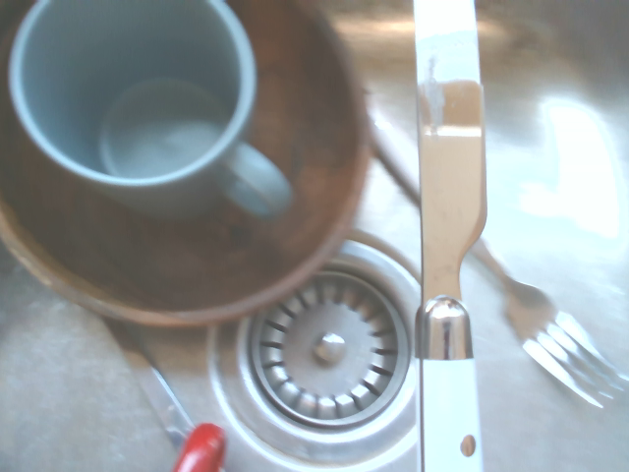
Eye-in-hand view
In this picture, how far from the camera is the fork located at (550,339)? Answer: Close to 30.3 cm.
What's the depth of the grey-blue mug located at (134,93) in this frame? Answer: 29.4 cm, roughly.
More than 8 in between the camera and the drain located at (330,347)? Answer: Yes
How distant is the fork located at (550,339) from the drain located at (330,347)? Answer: It comes to 11.1 cm.
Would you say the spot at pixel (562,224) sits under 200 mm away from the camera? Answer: No
